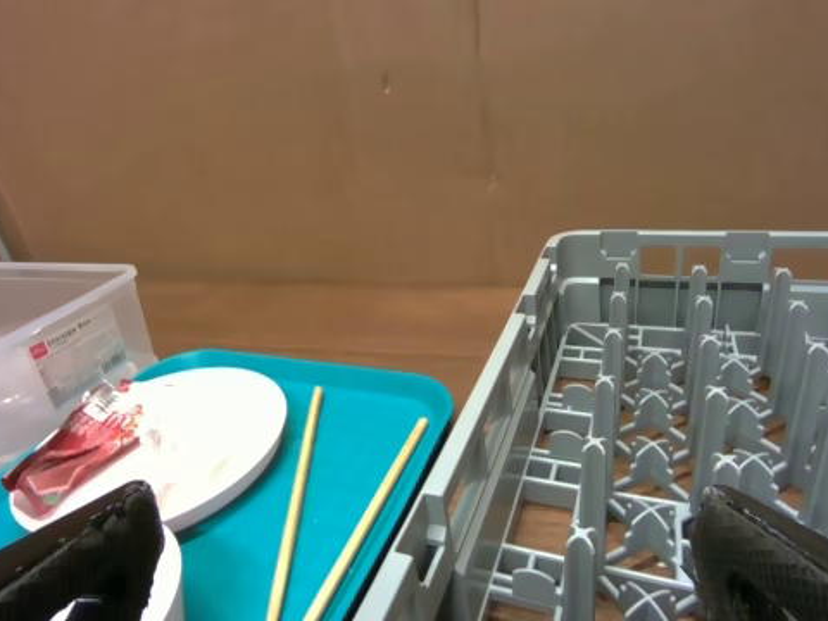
**Question:** In the left-right direction, how far is the plate located at column 216, row 406 from the fingers?
**Answer:** Left by 17.2 cm

**Question:** What's the approach distance from the fingertips to the red wrapper?
**Answer:** 25.5 cm

**Question:** What's the approach distance from the fingertips to the plate located at column 216, row 406?
**Answer:** 30.9 cm

**Question:** How far must I push the gripper forward so the fingertips line up with the teal tray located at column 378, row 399?
**Answer:** 31.0 cm

**Question:** The teal tray, left or right of the fingertips, and how much?
**Answer:** Left by 3.9 cm

**Question:** Before grasping the red wrapper, does the gripper need to go left?
**Answer:** Yes

